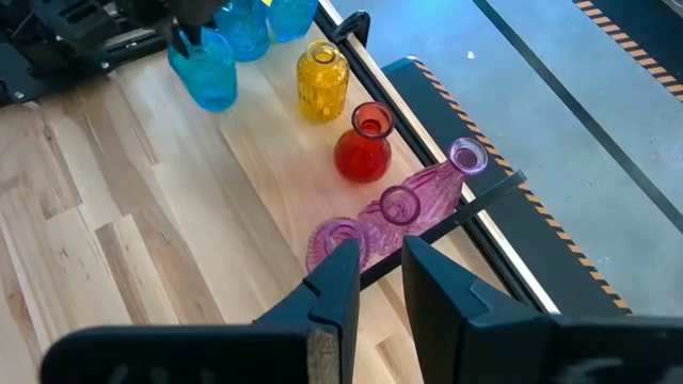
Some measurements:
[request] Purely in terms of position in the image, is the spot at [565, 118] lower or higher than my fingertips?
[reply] higher
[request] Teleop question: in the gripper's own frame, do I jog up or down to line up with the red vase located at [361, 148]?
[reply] down
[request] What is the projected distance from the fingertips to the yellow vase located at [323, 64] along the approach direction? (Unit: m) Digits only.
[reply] 0.30
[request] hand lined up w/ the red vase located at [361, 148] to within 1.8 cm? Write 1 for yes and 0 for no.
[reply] 0
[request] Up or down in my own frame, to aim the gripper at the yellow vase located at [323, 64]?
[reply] up
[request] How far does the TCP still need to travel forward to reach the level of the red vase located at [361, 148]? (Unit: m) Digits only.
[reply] 0.27
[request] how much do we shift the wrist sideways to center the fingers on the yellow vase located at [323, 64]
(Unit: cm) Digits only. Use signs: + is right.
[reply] -4
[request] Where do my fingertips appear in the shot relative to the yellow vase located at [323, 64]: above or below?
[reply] below
